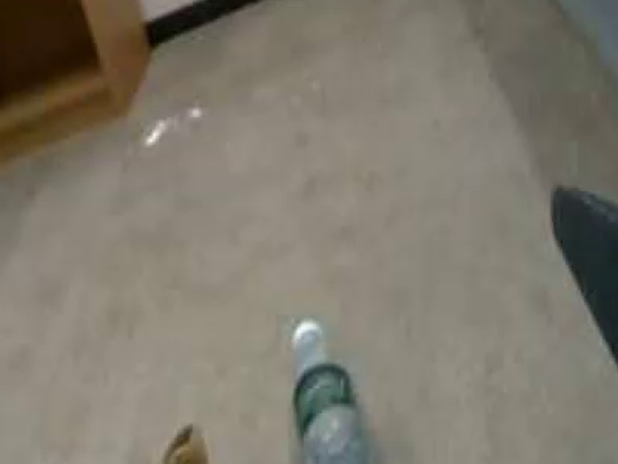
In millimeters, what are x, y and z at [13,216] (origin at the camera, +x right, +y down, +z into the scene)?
(-545, -19, 1341)

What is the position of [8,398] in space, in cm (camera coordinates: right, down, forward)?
(-38.2, 16.0, 93.4)

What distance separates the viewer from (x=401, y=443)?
0.698 metres

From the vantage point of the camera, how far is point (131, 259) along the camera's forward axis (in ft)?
3.564

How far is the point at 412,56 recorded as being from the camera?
4.201 ft

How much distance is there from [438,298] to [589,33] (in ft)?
1.137

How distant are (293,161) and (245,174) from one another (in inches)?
3.01

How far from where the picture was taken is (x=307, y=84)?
1.338 metres

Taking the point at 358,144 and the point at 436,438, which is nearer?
the point at 436,438

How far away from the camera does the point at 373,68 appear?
1.288 metres

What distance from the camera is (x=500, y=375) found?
2.361 ft

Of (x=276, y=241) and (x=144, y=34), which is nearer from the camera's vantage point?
(x=276, y=241)

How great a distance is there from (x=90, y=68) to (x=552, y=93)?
0.960 meters

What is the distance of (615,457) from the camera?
2.058 feet

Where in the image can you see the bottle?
(329, 407)

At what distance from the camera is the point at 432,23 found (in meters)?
1.345

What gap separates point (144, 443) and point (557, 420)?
39.8cm

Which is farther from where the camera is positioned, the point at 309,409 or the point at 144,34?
the point at 144,34
